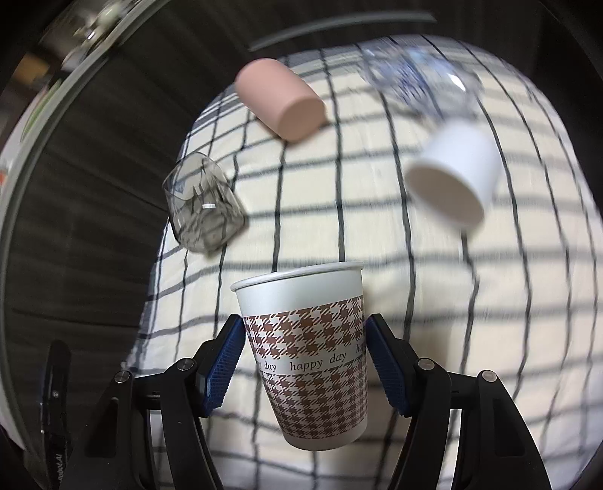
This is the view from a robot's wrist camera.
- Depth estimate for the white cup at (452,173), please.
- 10.9 cm.
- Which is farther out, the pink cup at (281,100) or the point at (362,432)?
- The pink cup at (281,100).
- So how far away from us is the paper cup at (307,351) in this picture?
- 8.8 cm.
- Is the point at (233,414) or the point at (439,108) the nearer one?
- The point at (439,108).
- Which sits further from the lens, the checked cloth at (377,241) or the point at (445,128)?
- The checked cloth at (377,241).
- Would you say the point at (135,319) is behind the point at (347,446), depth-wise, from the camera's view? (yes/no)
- Yes.
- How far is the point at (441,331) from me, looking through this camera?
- 14.5 cm.
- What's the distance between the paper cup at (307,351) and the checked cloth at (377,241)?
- 12.0 cm.
